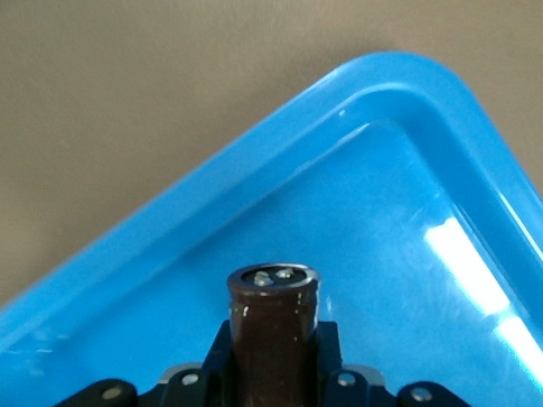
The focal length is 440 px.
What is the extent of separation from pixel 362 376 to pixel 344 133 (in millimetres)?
100

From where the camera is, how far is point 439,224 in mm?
186

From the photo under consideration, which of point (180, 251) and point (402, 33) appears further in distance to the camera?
point (180, 251)

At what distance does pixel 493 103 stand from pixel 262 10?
10.8cm

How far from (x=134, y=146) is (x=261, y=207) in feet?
0.217

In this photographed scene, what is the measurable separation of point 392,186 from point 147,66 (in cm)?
12.3

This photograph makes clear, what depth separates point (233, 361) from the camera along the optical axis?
139mm

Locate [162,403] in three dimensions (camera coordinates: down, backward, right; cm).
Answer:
(5.0, -11.0, -2.7)

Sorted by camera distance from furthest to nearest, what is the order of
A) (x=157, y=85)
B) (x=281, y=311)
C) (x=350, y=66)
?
(x=157, y=85) > (x=350, y=66) > (x=281, y=311)

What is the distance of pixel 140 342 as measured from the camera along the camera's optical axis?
0.215 m

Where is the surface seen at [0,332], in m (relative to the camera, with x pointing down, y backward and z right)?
(0.055, -0.193, -0.115)

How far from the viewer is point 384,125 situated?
18.3cm

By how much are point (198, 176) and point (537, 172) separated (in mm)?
143

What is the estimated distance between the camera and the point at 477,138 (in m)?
0.151

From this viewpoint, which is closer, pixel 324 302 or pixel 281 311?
pixel 281 311

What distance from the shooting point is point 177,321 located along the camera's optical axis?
0.210 metres

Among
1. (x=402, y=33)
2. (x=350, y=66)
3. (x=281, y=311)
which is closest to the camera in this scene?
(x=281, y=311)

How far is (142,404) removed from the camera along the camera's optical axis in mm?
118

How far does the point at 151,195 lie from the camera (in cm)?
20.8

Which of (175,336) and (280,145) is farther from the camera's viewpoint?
(175,336)

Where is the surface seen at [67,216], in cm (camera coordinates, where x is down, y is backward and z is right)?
(0.6, -21.6, -9.8)

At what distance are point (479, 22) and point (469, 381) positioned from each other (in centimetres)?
15.9

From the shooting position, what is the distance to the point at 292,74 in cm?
19.1
